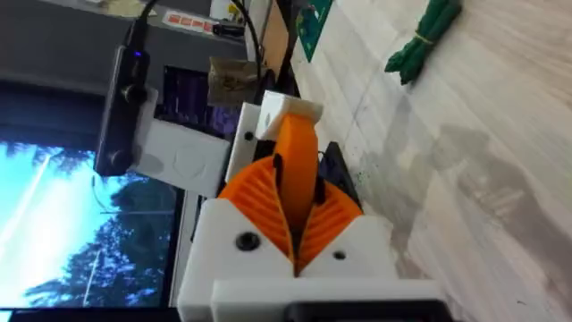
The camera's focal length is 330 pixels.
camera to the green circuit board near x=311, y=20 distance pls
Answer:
73.2 centimetres.
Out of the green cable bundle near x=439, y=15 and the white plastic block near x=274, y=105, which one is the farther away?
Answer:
The green cable bundle.
